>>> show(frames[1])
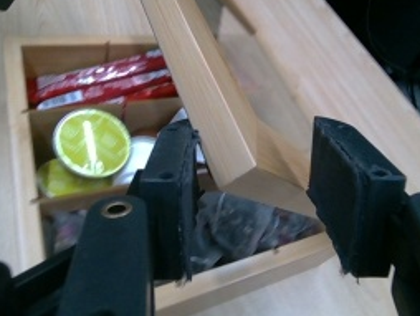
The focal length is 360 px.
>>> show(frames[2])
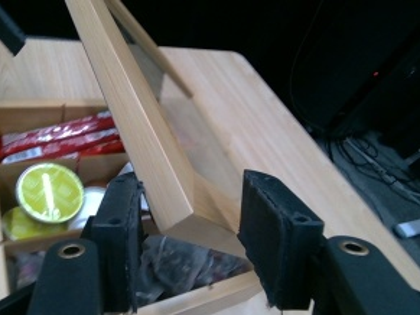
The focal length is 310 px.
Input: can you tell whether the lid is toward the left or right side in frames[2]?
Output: left
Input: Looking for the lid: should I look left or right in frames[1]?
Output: left
